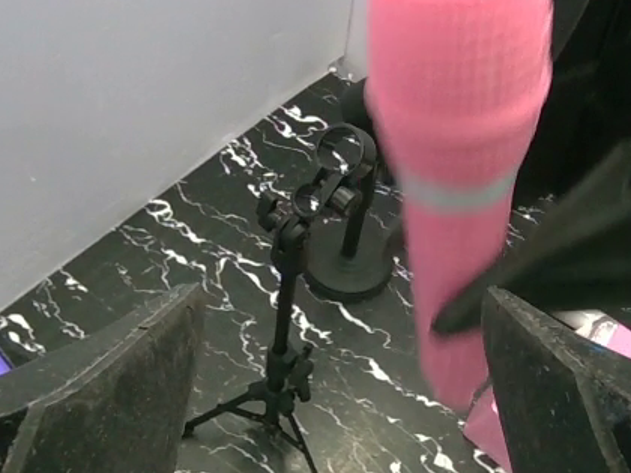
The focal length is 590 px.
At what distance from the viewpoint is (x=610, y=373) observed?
8.7cm

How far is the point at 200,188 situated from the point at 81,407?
686 millimetres

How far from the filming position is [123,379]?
100 mm

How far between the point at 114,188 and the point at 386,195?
337 millimetres

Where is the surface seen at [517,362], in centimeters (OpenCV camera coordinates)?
(4.1, 2.6, 11.8)

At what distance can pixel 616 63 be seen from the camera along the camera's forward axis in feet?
0.619

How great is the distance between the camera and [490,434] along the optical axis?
22.03 inches

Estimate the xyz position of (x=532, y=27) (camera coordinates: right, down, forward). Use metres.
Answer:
(0.047, -0.045, 0.122)

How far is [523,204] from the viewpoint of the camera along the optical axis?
0.766ft

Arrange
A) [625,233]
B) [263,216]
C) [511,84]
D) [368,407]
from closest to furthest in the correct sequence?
[511,84] → [625,233] → [263,216] → [368,407]

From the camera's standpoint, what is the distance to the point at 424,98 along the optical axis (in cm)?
13.3

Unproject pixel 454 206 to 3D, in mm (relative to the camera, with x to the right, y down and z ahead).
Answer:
(39, -8, 162)

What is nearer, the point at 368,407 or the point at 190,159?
the point at 368,407

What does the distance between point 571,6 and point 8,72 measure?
0.467 metres

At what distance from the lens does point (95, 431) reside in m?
0.089

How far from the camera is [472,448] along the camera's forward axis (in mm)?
578

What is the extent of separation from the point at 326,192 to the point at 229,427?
33.9 cm

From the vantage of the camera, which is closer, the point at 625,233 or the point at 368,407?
the point at 625,233

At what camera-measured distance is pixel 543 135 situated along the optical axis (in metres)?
0.208

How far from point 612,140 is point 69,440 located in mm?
193

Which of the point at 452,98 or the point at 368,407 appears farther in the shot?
the point at 368,407

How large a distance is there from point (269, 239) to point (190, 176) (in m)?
0.143

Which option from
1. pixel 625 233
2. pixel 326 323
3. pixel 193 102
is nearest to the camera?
pixel 625 233
